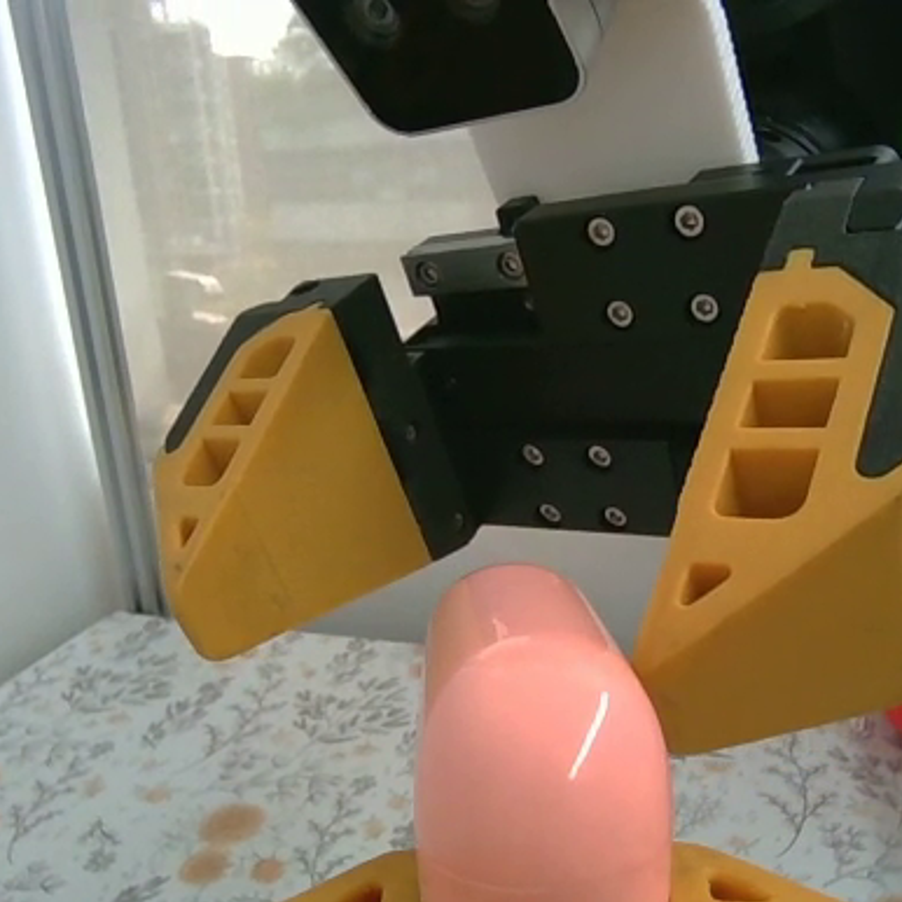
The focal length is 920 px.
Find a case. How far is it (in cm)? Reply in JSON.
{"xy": [540, 865], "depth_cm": 6.8}
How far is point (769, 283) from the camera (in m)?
0.123
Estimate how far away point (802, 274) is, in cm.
12.2
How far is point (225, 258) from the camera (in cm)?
80.9
